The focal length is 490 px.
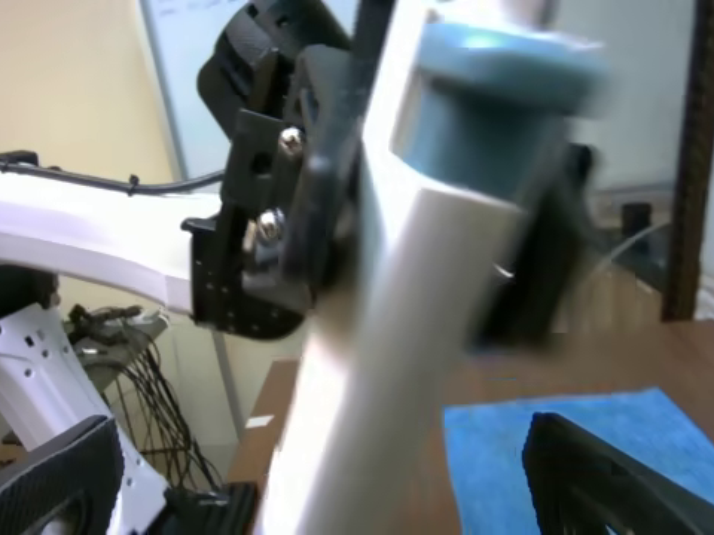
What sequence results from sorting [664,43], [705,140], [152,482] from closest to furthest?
[152,482] < [705,140] < [664,43]

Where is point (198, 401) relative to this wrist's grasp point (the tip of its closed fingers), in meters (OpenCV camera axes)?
(-0.587, 0.473, 1.682)

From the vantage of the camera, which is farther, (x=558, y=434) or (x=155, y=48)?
(x=155, y=48)

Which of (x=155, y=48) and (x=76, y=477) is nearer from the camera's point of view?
(x=76, y=477)

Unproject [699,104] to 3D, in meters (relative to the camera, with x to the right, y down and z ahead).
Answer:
(0.592, -0.283, 0.886)

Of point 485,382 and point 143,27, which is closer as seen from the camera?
point 485,382

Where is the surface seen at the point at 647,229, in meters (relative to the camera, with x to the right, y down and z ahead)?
(0.787, -0.103, 1.376)

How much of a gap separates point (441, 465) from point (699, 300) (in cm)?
63.6

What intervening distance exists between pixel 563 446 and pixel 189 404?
74.35 inches

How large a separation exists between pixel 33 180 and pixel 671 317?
3.639ft

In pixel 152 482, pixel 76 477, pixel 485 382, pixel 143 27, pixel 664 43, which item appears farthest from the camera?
pixel 664 43

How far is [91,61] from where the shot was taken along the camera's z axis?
57.78 inches

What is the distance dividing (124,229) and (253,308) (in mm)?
92

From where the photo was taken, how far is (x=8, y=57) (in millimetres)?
1469

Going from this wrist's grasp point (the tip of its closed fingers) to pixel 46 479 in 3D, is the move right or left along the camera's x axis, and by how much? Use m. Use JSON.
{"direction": "left", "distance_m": 0.040}

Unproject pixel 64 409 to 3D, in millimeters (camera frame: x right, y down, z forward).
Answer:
(-211, 103, 335)

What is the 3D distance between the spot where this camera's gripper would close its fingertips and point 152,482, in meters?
0.34

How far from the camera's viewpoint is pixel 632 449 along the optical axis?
2.027ft

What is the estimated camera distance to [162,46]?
1.40 metres

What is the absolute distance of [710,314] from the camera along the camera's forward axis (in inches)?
35.84

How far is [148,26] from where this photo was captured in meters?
1.37

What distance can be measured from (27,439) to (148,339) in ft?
3.32

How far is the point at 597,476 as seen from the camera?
0.254ft

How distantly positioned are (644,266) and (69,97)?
173.7 centimetres

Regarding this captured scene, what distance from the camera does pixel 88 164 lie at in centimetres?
155.7

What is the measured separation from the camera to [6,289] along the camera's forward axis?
0.31 metres

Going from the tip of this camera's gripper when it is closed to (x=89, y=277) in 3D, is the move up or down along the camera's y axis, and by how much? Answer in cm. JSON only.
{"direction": "up", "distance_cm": 2.6}
